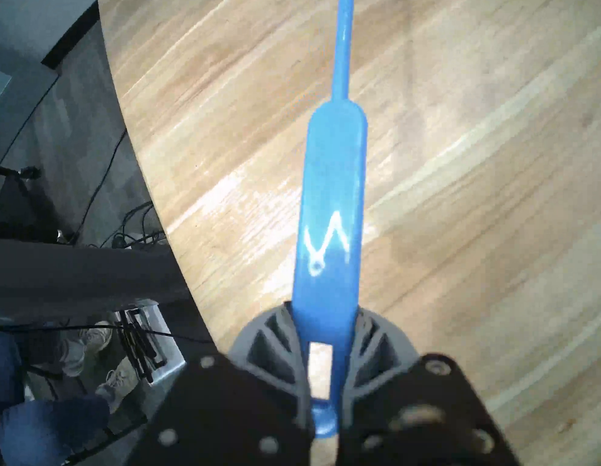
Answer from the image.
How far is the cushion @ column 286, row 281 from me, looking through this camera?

I don't see the cushion anywhere in the frame.

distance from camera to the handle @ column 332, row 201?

around 4.4in

